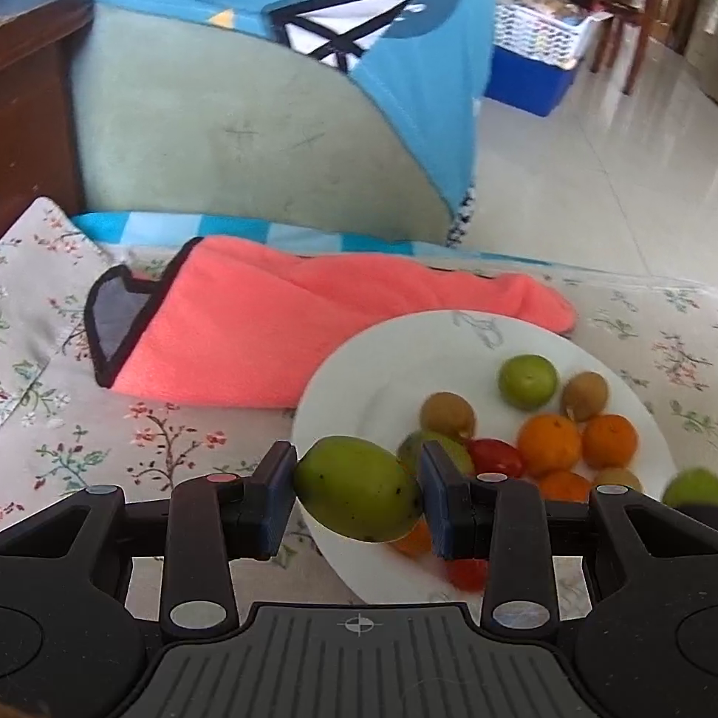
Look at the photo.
<question>To land on the green fruit at 350,482, should the pink towel at 247,319 move up or down on screen?</question>
<answer>Down</answer>
<question>Taking the floral cloth at 1,379 as the fixed target, in which direction, right or left, must the green fruit at 350,482 travel within the frame?</question>
<answer>Left</answer>
<question>To end up at the pink towel at 247,319, should the white plate at 374,383 be nudged left or right?</question>
<answer>Left</answer>
<question>Do you think the green fruit at 350,482 is too wide for the gripper fingers if they open to 8 centimetres?</question>
<answer>No</answer>
<question>The green fruit at 350,482 stays put; to reach it, must the white plate at 374,383 move farther from the camera or closer to it?</question>
<answer>Closer</answer>
<question>From the camera's point of view, does the floral cloth at 1,379 need to move closer or farther to get to the green fruit at 350,482?</question>
<answer>Closer</answer>
